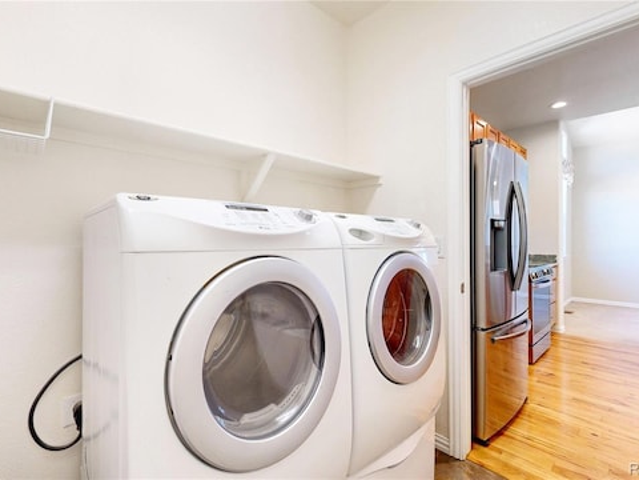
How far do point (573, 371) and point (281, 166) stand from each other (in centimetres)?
310

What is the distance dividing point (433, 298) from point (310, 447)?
76cm

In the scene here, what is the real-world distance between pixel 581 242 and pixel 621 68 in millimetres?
4150

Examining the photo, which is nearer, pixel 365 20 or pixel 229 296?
pixel 229 296

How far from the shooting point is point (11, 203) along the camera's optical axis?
0.97 m

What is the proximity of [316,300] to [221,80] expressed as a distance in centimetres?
130

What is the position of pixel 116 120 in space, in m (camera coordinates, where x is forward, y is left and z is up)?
(1.04, 0.70, 0.41)

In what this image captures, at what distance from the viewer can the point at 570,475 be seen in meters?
1.69

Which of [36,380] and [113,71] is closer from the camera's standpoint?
[36,380]

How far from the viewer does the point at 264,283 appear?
804mm

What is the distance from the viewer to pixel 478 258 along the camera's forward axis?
72.4 inches

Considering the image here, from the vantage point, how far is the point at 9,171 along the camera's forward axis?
0.97 metres

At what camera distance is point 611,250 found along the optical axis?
586 centimetres

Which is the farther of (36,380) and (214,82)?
(214,82)

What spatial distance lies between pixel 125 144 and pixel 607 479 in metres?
2.65

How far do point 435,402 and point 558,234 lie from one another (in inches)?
147

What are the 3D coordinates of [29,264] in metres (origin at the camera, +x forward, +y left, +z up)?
(1.00, 0.99, -0.08)

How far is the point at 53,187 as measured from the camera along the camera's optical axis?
1053 millimetres

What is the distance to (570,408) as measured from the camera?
7.72 feet

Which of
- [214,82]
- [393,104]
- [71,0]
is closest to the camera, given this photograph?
[71,0]

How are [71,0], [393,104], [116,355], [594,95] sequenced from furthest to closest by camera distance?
[594,95]
[393,104]
[71,0]
[116,355]

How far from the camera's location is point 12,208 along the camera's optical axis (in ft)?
3.19

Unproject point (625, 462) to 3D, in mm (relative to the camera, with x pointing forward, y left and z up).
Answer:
(1808, -1540, -1132)
